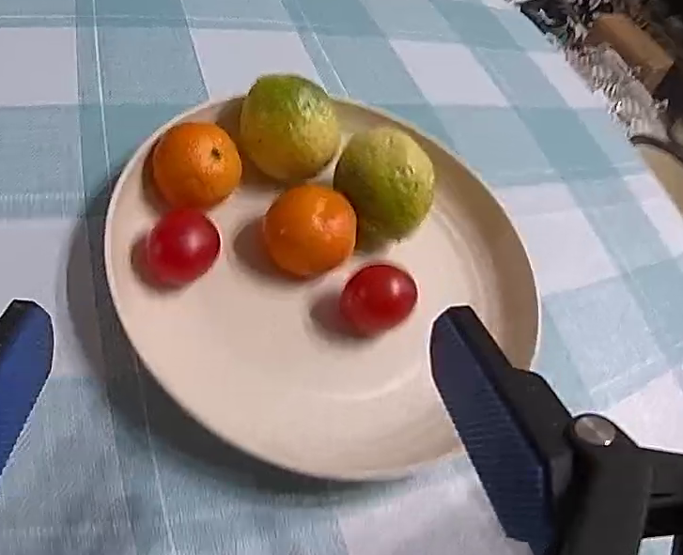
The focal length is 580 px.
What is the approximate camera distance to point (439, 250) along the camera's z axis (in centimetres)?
34.4

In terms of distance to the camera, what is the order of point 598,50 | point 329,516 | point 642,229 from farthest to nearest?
point 598,50 > point 642,229 > point 329,516

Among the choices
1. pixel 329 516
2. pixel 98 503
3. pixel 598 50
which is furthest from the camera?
pixel 598 50

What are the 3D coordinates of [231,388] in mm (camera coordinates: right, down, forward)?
(-48, 51, 254)

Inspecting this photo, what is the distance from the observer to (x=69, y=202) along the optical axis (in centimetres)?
28.2

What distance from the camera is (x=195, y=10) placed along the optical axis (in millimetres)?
410

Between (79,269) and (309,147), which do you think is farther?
(309,147)

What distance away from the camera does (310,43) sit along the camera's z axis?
1.405ft

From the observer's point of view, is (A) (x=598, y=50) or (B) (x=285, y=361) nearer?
(B) (x=285, y=361)

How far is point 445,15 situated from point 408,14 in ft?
0.167

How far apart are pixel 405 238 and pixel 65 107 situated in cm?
22.0

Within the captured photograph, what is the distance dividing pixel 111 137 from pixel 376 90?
205 mm

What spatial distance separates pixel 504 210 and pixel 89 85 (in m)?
0.274

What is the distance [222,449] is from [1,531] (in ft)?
0.336

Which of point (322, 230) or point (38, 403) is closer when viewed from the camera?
point (38, 403)

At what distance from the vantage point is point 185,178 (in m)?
0.275

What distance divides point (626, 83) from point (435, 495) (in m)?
1.872

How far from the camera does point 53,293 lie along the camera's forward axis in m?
0.253

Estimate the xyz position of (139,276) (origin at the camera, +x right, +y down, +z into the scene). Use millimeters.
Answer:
(-95, 1, 263)

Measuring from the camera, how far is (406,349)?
0.991 feet

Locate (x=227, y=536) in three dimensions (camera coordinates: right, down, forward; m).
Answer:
(-0.043, 0.112, 0.225)

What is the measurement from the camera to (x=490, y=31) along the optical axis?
0.554 meters

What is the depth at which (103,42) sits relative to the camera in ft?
1.168
